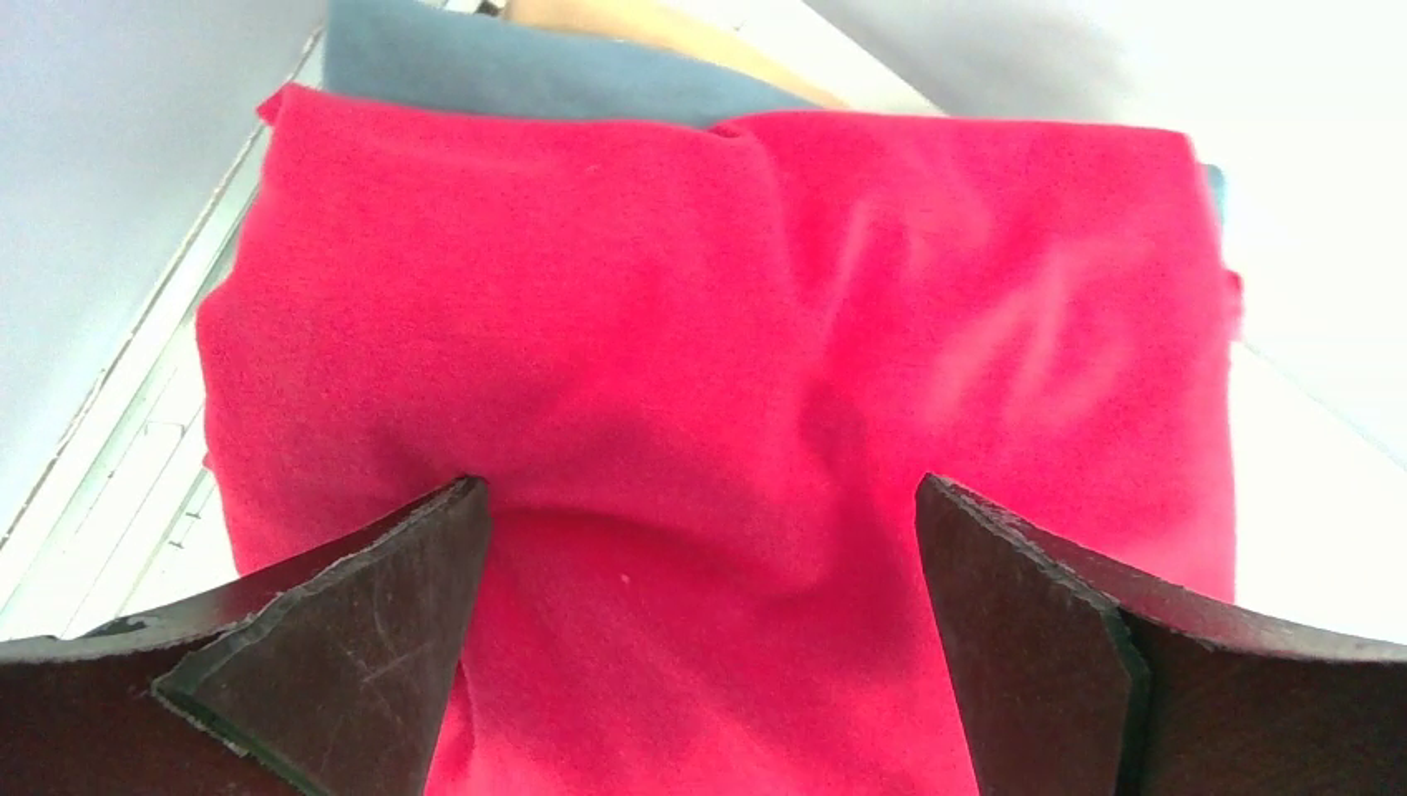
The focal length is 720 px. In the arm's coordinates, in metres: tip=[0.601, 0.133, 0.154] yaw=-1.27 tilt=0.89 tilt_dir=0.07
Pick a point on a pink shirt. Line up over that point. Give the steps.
Pink shirt: at (730, 332)
Spot straight below the gripper: (706, 491)
Gap right in the picture ≈ 0.006 m
Gap up in the picture ≈ 0.034 m
Picture right, in the arm's axes = (cos(yaw), sin(yaw)) = (cos(-1.27), sin(-1.27)) = (0.296, -0.955)
Picture up, in the arm's axes = (-sin(yaw), cos(yaw)) = (0.955, 0.296)
Move = gap right · picture right + gap up · picture up = 0.006 · (0.296, -0.955) + 0.034 · (0.955, 0.296) = (0.034, 0.004) m
New position = tip + move = (0.601, 0.133) + (0.034, 0.004) = (0.635, 0.137) m
Length of the move = √(0.034² + 0.004²) = 0.034 m
Lined up before moving (within 0.02 m)? 0.034 ≥ 0.02, so no
